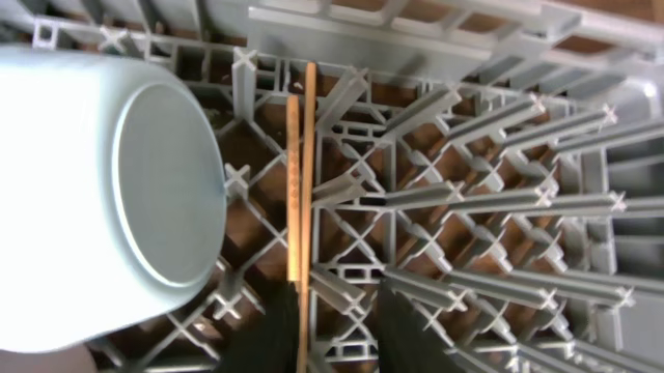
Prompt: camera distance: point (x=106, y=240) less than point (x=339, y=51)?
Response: Yes.

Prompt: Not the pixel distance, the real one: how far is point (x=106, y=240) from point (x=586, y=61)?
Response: 30.1 cm.

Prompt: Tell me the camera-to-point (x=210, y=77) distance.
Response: 22.4 cm.

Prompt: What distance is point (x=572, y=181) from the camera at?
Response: 28.5 cm.

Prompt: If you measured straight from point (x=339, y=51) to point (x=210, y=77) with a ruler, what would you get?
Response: 8.8 cm.

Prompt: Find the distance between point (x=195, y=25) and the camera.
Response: 20.8 cm.

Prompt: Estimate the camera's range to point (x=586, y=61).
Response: 23.5 cm.

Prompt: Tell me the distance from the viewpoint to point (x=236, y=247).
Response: 22.3 cm.

